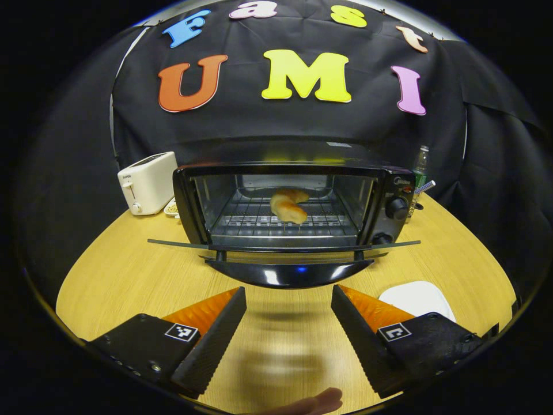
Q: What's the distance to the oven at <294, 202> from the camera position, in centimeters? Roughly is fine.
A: 32cm.
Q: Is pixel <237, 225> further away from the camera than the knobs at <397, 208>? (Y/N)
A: Y.
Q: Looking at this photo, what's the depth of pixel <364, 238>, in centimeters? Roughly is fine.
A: 27cm.
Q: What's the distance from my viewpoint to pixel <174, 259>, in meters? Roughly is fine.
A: 0.32m.
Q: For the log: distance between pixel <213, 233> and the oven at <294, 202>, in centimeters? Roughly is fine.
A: 16cm.
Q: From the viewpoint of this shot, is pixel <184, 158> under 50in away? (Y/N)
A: Y.
